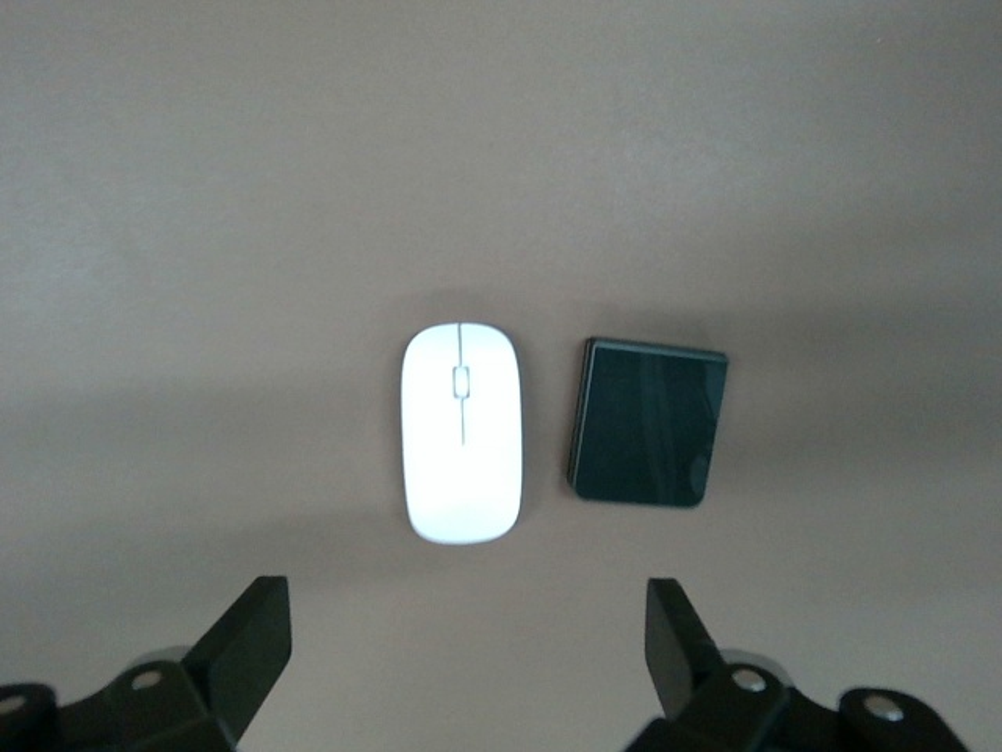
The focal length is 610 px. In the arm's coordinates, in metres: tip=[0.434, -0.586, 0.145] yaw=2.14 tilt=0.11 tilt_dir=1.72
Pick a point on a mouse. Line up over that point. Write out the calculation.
Mouse: pixel (461, 392)
Spot straight below the gripper: (456, 477)
Gap right in the image ~ 0.003 m
Gap up in the image ~ 0.041 m
Image right, in the arm's axes = (cos(yaw), sin(yaw)) = (cos(2.14), sin(2.14)) = (-0.539, 0.842)
Image up, in the arm's axes = (-sin(yaw), cos(yaw)) = (-0.842, -0.539)
Move = gap right * image right + gap up * image up = 0.003 * (-0.539, 0.842) + 0.041 * (-0.842, -0.539) = (-0.036, -0.020) m
Target = tip + move = (0.434, -0.586) + (-0.036, -0.020) = (0.398, -0.606) m
Length of the move = sqrt((-0.036)**2 + (-0.020)**2) = 0.041 m
Lined up to begin with (within 0.02 m)? 0.041 >= 0.02, so no
